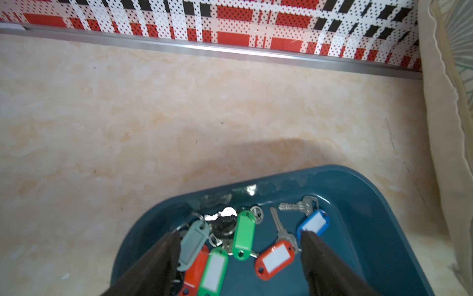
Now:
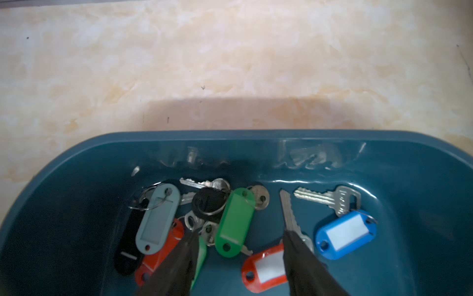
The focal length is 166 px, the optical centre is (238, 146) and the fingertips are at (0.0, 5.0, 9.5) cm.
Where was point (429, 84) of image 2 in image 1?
[366, 141]
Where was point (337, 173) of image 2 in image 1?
[302, 189]
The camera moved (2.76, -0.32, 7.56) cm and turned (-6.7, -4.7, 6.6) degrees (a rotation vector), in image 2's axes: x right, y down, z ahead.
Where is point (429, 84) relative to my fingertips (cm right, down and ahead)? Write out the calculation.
Same point in image 1: (366, 141)
Lens distortion: small
With the camera's turn undone = (366, 141) rotated by (6.7, 4.7, -6.6) degrees = (389, 103)
Disparity in x = 389 - 429 = -40 px
Pixels from centre = 389 - 238 = 151 px
Depth = (focal length * move right - pixels from centre * move ahead) / disparity = (166 * 2.76 - 151 * 7.56) / (-40) = (458.16 - 1141.56) / (-40) = -683.4 / (-40) = 17.1 cm
Right of the camera: about 19.7 cm
Down from the camera: about -5.9 cm
From the fingertips = (right, down, depth) - fingertips = (19.7, -5.9, 17.1) - (0.0, 5.0, 9.5) = (19.7, -10.9, 7.6) cm
Between the fingers? no
